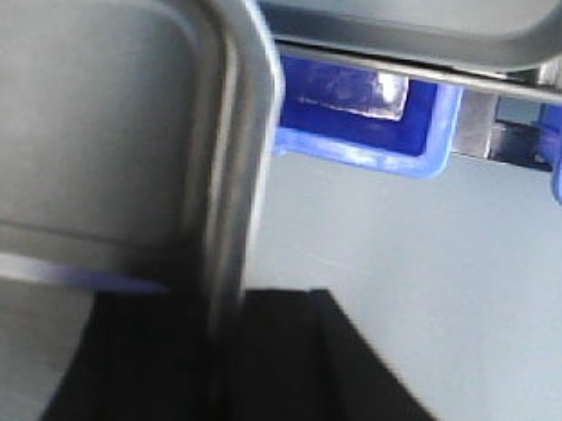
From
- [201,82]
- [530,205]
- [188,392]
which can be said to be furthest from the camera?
[530,205]

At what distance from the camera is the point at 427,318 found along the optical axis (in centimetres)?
127.4

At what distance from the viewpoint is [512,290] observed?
4.137 feet

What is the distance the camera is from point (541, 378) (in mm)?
1256

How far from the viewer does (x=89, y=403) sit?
91mm

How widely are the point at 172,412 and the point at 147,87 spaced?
0.05 meters

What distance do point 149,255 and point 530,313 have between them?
1.19 meters

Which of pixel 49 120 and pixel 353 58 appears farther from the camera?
pixel 353 58

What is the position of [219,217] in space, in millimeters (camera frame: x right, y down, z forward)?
(-8, 1, 122)

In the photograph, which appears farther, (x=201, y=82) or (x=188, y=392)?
(x=201, y=82)

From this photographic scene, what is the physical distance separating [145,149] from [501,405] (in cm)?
122.1

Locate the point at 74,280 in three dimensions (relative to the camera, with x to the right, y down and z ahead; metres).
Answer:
(-0.031, 0.011, 0.133)

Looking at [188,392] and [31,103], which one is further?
[31,103]

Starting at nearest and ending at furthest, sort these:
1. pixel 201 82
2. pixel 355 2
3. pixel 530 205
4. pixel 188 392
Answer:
pixel 188 392, pixel 201 82, pixel 355 2, pixel 530 205

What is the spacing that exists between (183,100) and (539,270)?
47.18 inches

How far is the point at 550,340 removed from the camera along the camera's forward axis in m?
1.25

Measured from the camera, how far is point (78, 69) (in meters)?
0.12

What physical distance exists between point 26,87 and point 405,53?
175 millimetres

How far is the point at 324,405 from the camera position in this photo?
0.310ft

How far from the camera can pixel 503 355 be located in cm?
126.1

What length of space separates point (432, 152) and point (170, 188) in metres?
0.56

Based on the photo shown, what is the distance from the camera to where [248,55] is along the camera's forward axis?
11.7cm

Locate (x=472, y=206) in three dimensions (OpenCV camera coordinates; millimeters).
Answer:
(260, -7, 1256)
